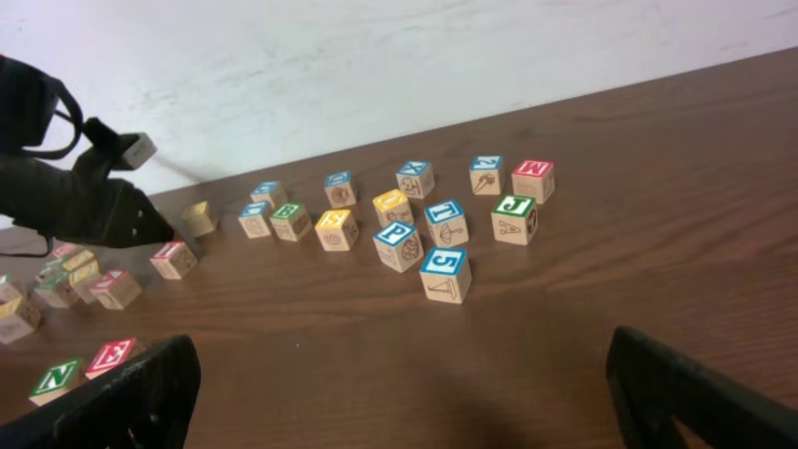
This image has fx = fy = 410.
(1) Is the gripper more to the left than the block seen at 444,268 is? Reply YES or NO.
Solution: YES
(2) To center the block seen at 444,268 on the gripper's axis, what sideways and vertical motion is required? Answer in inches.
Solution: The sideways and vertical offset from the gripper's axis to the block seen at 444,268 is 1.4 in right and 3.4 in down.
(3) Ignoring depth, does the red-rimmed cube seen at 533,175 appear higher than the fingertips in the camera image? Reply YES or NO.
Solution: YES.
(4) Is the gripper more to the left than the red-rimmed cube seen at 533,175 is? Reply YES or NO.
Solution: YES
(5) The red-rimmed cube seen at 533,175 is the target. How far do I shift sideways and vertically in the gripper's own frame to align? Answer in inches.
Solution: Move the gripper 5.0 in right and 1.8 in down.
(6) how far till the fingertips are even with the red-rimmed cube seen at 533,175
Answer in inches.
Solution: I'd say 11.4 in.
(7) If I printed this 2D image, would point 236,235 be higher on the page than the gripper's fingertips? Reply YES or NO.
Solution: YES.
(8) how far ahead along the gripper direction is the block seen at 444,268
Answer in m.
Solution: The block seen at 444,268: 0.189 m.
